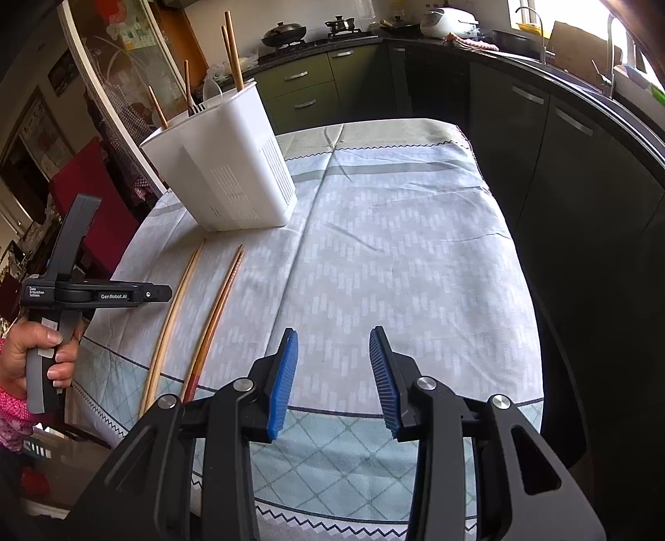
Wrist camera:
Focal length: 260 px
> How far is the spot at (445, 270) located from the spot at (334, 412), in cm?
14.6
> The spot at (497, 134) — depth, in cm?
67.5
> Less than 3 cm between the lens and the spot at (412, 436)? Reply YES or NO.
NO.
